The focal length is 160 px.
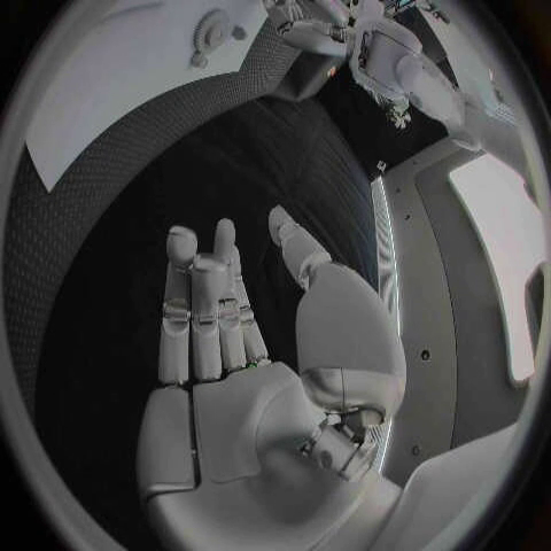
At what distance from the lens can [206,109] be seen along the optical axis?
0.247 meters

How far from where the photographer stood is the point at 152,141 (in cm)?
17.3

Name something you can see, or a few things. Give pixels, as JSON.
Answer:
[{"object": "board", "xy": [114, 80]}]

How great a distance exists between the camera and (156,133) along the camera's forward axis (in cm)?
17.1
